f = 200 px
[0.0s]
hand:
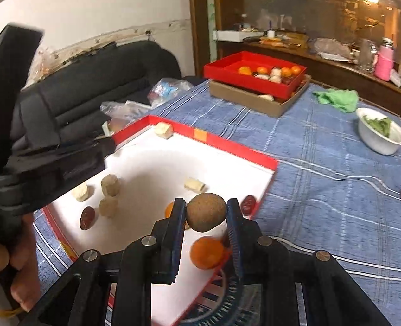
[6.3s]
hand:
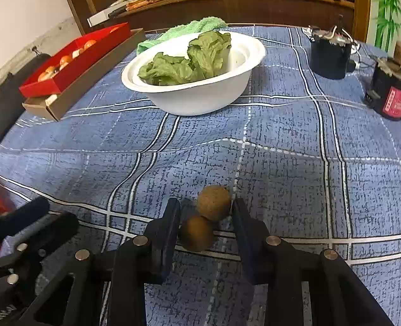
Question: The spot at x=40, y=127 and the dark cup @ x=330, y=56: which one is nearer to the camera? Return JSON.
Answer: {"result": "dark cup @ x=330, y=56"}

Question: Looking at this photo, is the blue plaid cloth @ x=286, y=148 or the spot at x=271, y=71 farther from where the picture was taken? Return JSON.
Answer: {"result": "spot at x=271, y=71"}

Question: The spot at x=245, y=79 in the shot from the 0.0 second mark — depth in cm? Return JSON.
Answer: {"result_cm": 43.0}

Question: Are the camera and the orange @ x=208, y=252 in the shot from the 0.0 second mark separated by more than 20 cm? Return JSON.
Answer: {"result": false}

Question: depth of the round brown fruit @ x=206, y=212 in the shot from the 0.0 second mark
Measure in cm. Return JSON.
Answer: {"result_cm": 10.9}

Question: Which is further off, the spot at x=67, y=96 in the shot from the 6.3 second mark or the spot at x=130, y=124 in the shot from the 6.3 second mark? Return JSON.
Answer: {"result": "spot at x=67, y=96 in the shot from the 6.3 second mark"}

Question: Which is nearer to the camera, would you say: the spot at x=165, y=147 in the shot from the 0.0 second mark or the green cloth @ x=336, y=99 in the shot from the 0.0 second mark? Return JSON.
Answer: {"result": "spot at x=165, y=147 in the shot from the 0.0 second mark"}

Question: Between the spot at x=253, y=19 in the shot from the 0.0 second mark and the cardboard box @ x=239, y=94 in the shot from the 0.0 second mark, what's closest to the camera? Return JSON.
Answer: {"result": "cardboard box @ x=239, y=94 in the shot from the 0.0 second mark"}

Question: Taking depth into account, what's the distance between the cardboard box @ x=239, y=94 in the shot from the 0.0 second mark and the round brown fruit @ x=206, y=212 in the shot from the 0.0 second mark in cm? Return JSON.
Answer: {"result_cm": 38.7}

